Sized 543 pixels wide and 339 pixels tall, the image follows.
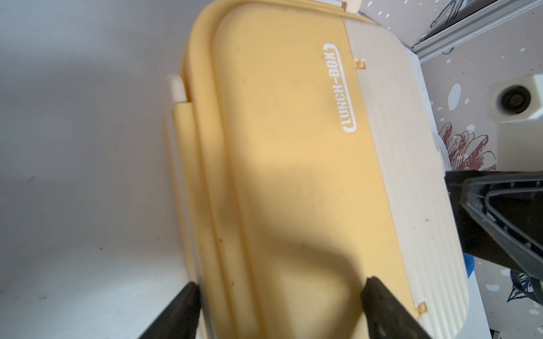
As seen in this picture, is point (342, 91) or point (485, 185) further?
point (485, 185)

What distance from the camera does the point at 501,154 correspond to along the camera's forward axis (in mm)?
189

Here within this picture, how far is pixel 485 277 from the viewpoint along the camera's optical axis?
0.595 metres

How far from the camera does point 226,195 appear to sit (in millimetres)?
84

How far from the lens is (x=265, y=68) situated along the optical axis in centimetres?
9.1

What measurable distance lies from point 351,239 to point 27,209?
0.147 metres

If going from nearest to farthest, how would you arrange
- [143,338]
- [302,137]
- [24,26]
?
[143,338] → [302,137] → [24,26]

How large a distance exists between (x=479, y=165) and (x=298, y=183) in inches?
28.65

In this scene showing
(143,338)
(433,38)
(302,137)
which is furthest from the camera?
(433,38)

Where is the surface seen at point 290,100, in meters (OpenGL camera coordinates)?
(0.008, 0.027, -0.094)

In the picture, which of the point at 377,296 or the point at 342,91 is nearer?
the point at 377,296

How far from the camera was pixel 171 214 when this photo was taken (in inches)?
5.78

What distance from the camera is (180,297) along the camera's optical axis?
8.5cm

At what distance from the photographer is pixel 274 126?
0.291 feet

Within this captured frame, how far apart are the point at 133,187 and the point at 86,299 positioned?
0.054 metres

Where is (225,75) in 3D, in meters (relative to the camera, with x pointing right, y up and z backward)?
(-0.017, 0.034, -0.086)

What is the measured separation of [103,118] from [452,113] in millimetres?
778

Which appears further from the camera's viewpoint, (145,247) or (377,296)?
(145,247)

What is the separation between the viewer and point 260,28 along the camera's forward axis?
0.308ft

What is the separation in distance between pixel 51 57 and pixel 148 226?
0.325ft

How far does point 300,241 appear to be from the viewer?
0.283 ft

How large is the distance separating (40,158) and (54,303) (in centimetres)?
6.4

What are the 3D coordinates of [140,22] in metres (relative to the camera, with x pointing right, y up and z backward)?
(-0.089, 0.095, -0.155)
